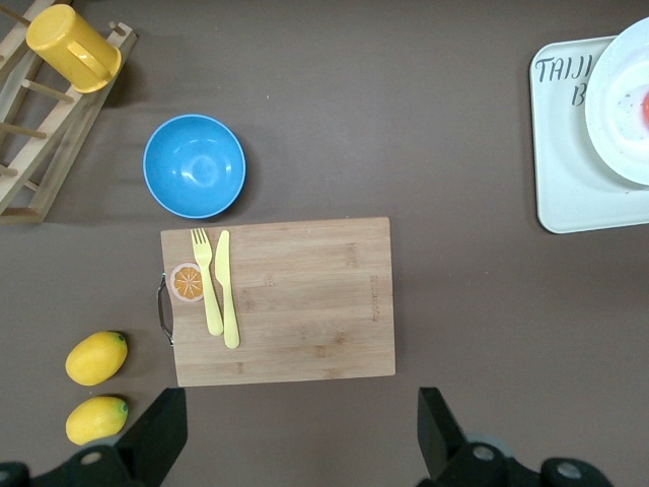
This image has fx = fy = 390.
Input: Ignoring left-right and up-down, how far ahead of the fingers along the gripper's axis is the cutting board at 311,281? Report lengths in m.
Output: 0.406 m ahead.
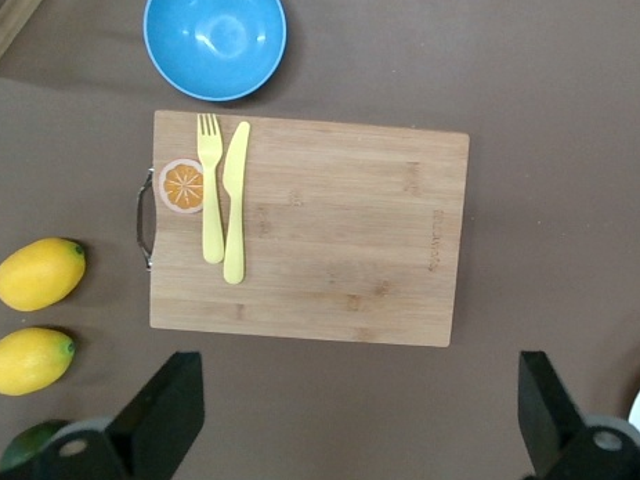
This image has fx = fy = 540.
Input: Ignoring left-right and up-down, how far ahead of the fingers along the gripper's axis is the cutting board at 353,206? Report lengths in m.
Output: 0.405 m ahead.
